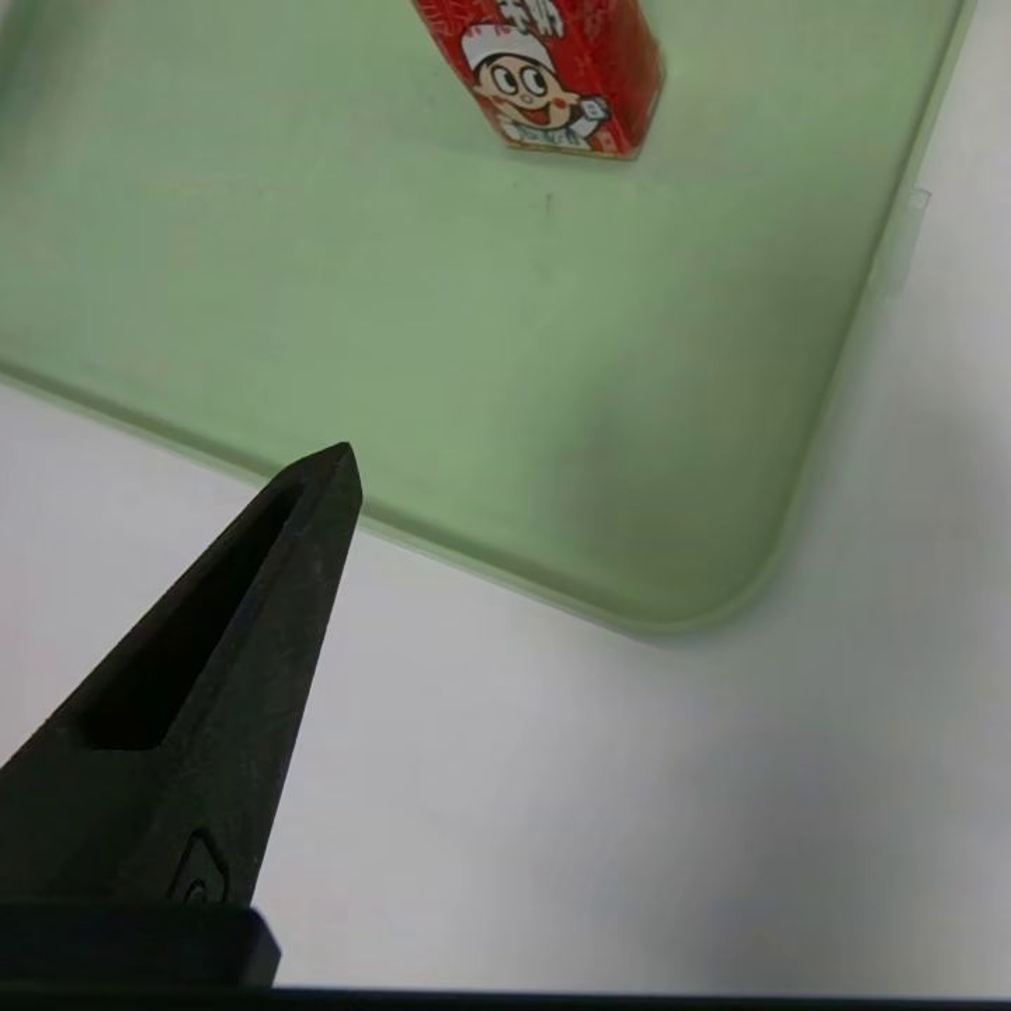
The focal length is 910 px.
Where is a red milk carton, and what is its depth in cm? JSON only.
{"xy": [552, 58], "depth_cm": 24.5}
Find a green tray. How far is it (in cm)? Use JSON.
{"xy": [246, 250], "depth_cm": 32.9}
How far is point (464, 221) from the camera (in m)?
0.300
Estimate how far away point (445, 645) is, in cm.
27.6
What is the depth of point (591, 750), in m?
0.255
